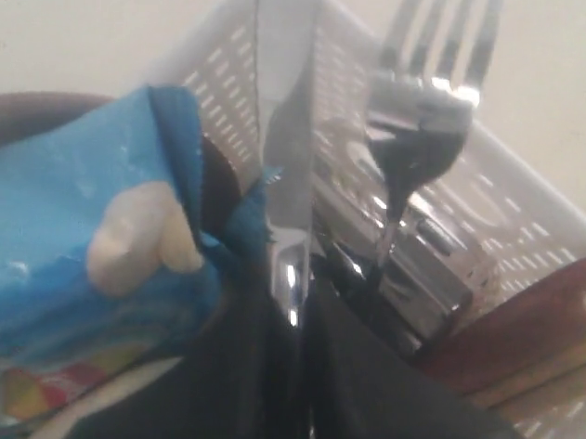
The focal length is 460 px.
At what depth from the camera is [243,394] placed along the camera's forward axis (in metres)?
0.064

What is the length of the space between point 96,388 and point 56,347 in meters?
0.028

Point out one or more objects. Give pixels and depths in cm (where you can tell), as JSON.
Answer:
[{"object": "steel knife", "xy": [285, 164]}, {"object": "steel cup", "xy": [433, 277], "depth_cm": 13.9}, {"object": "fork", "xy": [433, 100]}]

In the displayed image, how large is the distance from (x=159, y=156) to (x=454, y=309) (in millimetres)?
95

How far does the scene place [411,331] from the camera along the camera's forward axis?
137 mm

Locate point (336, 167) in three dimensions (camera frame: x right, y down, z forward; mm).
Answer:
(15, -17, 152)

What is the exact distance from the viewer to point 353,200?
0.149 metres

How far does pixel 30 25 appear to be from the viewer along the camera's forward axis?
25.7 cm

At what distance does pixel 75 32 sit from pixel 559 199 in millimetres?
260

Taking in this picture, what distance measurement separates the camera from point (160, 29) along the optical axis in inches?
9.57

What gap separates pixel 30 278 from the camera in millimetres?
90

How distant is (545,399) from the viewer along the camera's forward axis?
11.3cm

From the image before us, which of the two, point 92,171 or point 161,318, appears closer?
point 92,171

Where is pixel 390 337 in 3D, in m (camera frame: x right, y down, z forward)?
(0.029, 0.035, 0.138)

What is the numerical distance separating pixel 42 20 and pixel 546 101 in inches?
10.56

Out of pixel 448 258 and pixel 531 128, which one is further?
pixel 531 128

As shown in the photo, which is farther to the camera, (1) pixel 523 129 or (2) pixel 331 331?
(1) pixel 523 129

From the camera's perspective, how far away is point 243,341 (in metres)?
0.083
